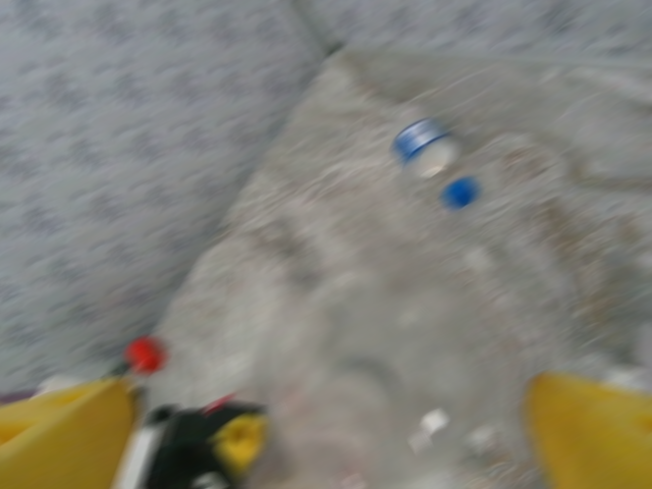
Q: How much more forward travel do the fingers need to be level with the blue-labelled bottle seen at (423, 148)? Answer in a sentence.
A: Moving straight along its axis, the tool tip reaches the level of the blue-labelled bottle seen at (423, 148) after 393 mm.
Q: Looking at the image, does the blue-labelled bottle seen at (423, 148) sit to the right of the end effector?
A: yes
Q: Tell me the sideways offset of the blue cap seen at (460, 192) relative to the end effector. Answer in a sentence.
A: For the fingers to line up with the blue cap seen at (460, 192), the hand should shift 146 mm right.
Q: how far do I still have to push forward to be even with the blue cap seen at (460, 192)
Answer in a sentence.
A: In the pointing direction, the distance still to close between the jaws and the blue cap seen at (460, 192) is 348 mm.
